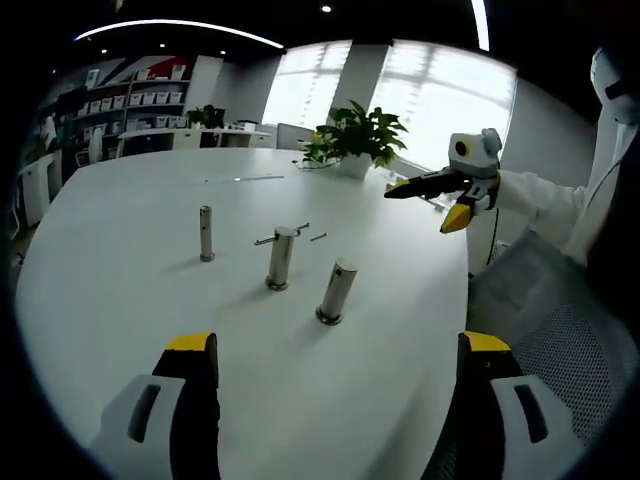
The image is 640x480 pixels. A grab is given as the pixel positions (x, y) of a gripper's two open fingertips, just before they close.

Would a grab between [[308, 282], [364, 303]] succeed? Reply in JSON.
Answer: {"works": true}

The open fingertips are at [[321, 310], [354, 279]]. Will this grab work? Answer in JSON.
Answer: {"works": true}

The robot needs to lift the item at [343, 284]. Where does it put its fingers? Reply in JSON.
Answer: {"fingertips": [[319, 280], [354, 304]]}

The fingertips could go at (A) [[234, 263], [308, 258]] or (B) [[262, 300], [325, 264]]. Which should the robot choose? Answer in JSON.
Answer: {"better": "A", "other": "misses"}

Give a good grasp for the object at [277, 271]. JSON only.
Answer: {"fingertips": [[263, 254], [293, 266]]}

